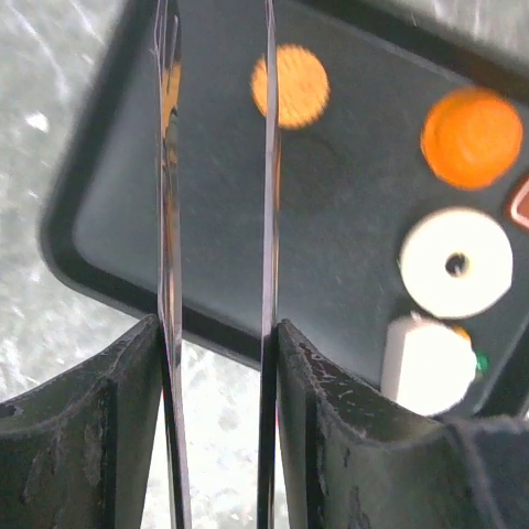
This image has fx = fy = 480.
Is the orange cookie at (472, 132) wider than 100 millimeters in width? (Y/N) N
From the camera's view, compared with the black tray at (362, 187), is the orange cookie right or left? right
